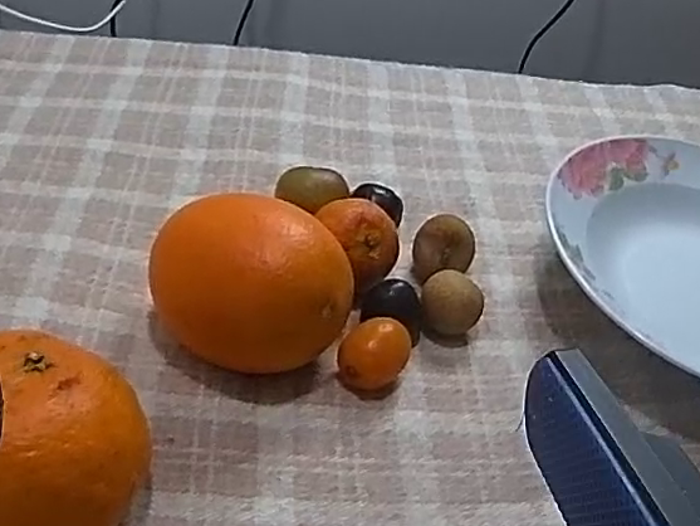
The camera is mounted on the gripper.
[request] Which side is the large orange at x=254, y=288 on compared to the flowered plate at x=694, y=248 in the image, right or left?
[reply] Left
[request] Does the width of the large orange at x=254, y=288 fall short of 5.5 inches? Write 1 for yes and 0 for no.
[reply] 1
